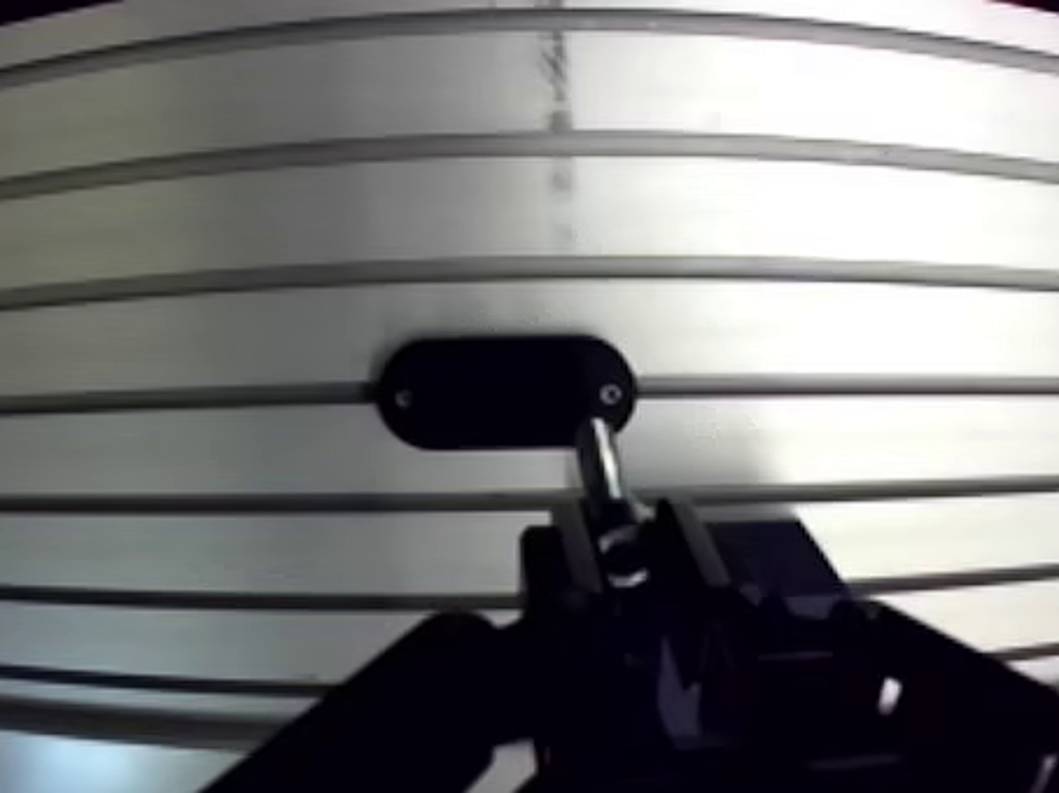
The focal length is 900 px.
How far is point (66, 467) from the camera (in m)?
0.388
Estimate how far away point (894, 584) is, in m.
0.399
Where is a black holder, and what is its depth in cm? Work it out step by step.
Position in the image: (507, 390)
Edges: (367, 391), (637, 391)
Size in pixels = 637 - 367 = 270 px
Actual size ≈ 10.9 cm
Distance from the camera = focal length · actual size / size in pixels = 900 · 10.9 / 270 = 36.3 cm
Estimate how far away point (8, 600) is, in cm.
41.6
